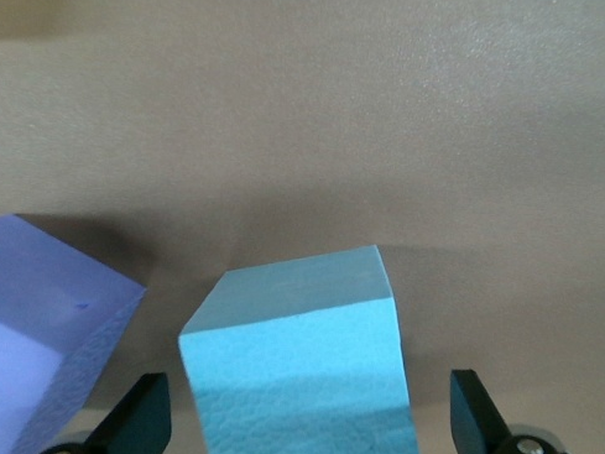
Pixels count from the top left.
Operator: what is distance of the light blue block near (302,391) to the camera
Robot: 13.1 cm
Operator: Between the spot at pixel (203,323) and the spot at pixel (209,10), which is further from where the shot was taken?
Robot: The spot at pixel (209,10)
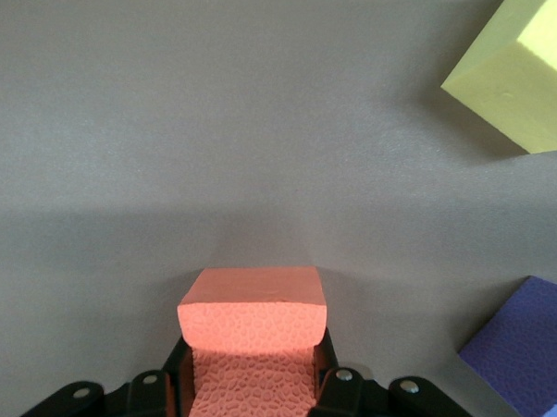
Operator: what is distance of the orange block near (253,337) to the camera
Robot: 13.6 cm
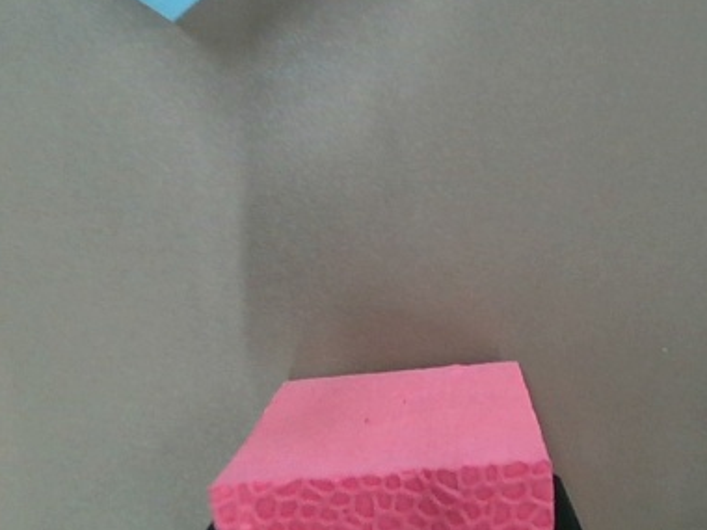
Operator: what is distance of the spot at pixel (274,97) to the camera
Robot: 18.1 cm
